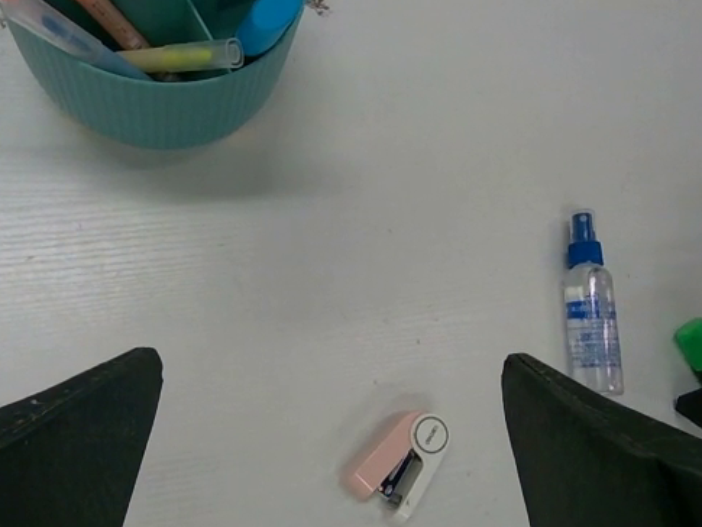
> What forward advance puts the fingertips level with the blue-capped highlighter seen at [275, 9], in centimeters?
About 15.8cm.
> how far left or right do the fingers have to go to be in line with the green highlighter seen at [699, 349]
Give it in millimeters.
260mm right, roughly.
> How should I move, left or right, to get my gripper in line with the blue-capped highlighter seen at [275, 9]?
Hmm, left.
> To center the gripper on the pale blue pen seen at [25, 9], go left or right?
Left, that's it.
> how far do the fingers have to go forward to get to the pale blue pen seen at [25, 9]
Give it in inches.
Still 5.7in.
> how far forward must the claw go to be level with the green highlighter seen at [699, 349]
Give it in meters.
0.149m along the approach axis.
